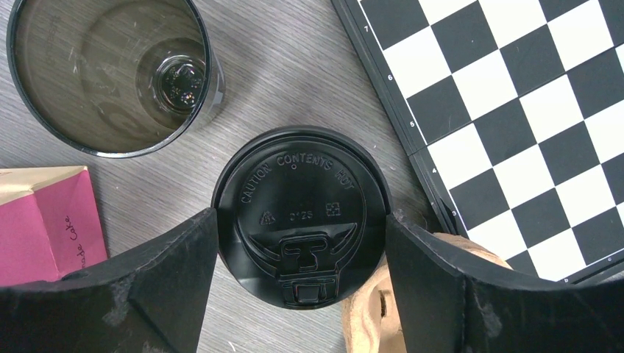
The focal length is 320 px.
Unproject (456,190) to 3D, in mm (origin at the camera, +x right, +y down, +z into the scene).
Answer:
(108, 7, 230)

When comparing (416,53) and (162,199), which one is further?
(162,199)

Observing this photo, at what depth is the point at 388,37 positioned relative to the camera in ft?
0.696

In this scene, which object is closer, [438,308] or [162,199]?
[438,308]

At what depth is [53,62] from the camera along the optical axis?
0.509ft

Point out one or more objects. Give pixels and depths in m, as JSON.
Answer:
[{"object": "black-and-white chessboard", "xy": [515, 110], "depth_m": 0.222}, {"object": "round black plastic lid", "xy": [298, 195], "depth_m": 0.140}]

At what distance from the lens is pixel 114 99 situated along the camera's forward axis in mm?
194

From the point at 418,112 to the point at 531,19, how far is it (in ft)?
0.320

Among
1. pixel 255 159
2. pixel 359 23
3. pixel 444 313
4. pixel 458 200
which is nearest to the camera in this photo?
pixel 444 313

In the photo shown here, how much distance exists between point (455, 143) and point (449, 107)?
26 millimetres

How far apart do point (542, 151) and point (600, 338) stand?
8.95 inches

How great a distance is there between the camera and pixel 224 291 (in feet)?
0.848

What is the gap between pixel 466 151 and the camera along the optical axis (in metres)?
0.225

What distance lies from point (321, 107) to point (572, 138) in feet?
0.596

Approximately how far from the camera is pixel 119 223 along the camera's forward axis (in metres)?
0.247

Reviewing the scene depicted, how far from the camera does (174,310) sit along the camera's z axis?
0.097m

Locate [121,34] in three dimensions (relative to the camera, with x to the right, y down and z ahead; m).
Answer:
(-0.109, -0.085, 0.184)

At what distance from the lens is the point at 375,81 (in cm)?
21.5
